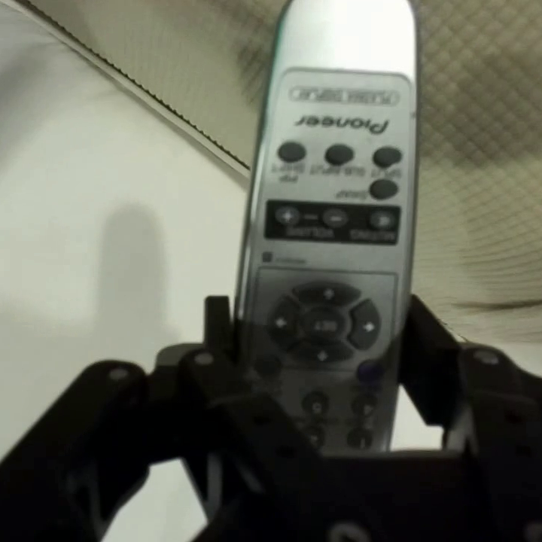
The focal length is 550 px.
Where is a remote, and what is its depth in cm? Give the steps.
Location: (338, 112)
Edge pixels: (246, 213), (413, 233)
Apparent span = √((413 − 246)² + (233 − 213)²) = 168 px
Physical span ≈ 4.3 cm
Depth = focal length × physical span / apparent span = 550 × 4.3 / 168 = 14.1 cm
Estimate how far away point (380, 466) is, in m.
0.093
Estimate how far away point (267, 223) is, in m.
0.141
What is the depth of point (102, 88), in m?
0.410
